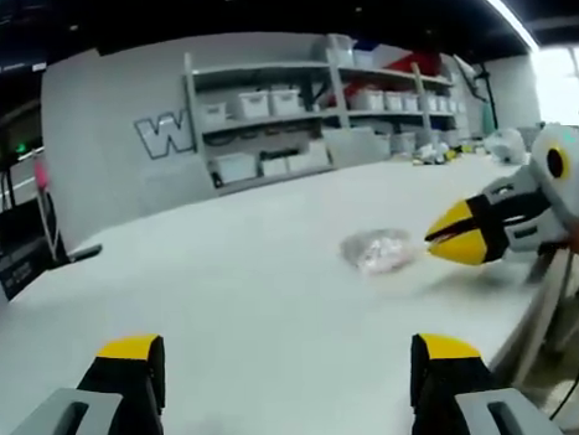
In camera coordinates, the surface at (270, 278) has a depth of 28.9 centimeters.
In camera coordinates, the white table at (258, 299) has a depth of 24.7 centimeters.
In camera coordinates, the surface at (472, 345) has a depth of 12.5 centimeters.
In camera coordinates, the surface at (378, 83) has a depth of 331.1 centimeters.
In camera coordinates, the surface at (456, 276) has a depth of 20.8 centimeters.
